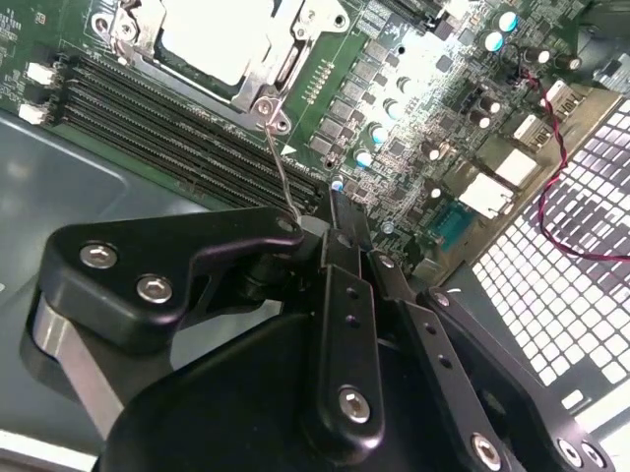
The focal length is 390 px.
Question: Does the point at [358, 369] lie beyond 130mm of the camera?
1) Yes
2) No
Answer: 2

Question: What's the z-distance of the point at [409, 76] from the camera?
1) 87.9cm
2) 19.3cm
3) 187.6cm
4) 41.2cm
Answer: 2

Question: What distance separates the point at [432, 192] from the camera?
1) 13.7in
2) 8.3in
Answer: 2

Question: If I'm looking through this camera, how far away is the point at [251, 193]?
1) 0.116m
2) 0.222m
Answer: 2

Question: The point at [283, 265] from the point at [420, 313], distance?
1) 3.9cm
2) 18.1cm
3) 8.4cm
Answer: 1

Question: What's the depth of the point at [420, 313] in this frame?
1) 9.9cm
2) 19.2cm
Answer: 1

